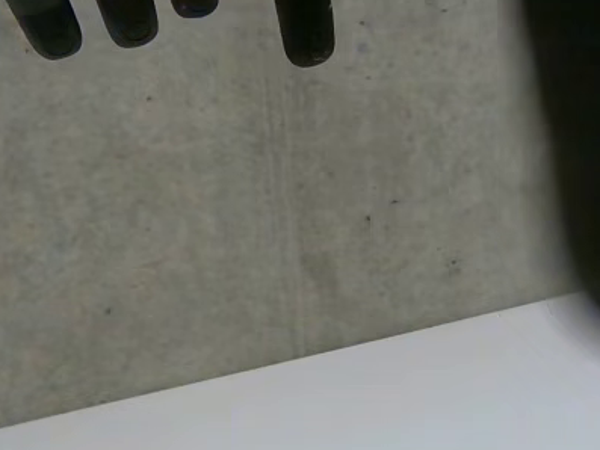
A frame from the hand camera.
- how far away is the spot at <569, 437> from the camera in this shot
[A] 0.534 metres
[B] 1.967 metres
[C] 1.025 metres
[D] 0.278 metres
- [A] 0.534 metres
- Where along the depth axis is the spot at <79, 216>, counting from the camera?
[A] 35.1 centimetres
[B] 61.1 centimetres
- [B] 61.1 centimetres
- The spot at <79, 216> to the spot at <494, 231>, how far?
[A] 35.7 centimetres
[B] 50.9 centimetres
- [B] 50.9 centimetres
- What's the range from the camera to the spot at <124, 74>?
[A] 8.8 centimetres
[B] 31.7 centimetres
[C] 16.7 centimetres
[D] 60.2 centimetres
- [D] 60.2 centimetres
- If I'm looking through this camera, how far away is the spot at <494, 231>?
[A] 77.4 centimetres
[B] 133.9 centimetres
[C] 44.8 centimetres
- [A] 77.4 centimetres
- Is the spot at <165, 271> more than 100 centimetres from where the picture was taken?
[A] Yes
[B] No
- [B] No
